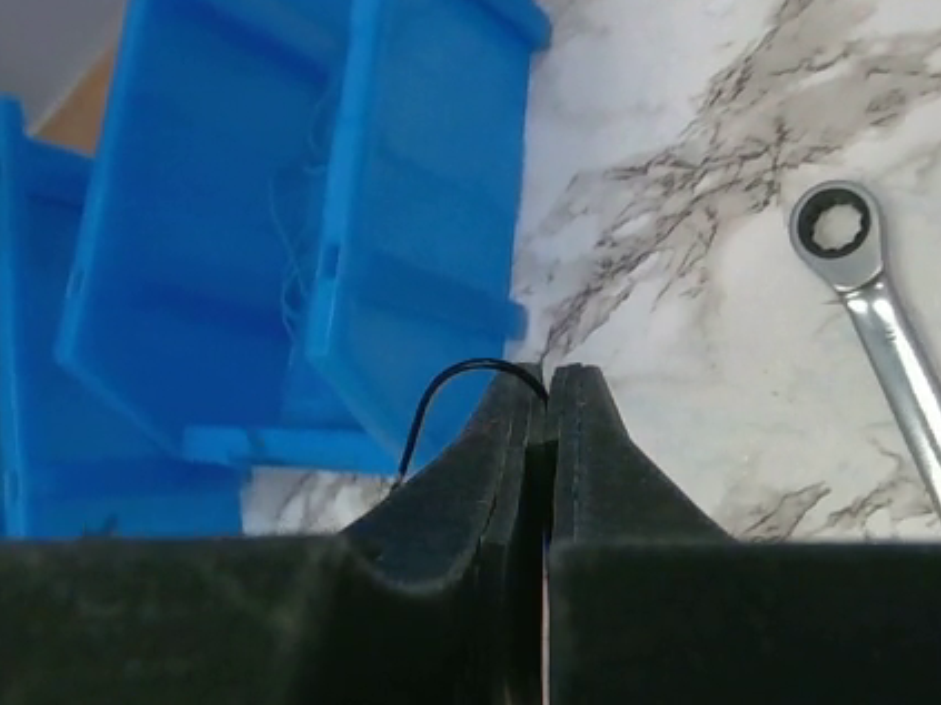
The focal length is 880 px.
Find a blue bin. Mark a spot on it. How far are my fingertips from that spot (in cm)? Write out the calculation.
Where the fingertips would meet: pixel (555, 389), depth ~ 14.9 cm
Blue bin: pixel (301, 230), depth ~ 44.3 cm
Forward = object depth - fingertip depth = 44.3 - 14.9 = 29.4 cm
Right of the fingertips ~ -14.1 cm
Down from the fingertips ~ -4.2 cm
Distance = sqrt(forward**2 + right**2 + down**2) = sqrt(29.4**2 + (-14.1)**2 + (-4.2)**2) = 32.9 cm
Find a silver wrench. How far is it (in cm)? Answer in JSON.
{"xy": [844, 256], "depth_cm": 30.2}
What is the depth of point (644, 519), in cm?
8.2
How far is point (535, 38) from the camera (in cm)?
39.6
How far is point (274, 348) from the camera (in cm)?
42.5
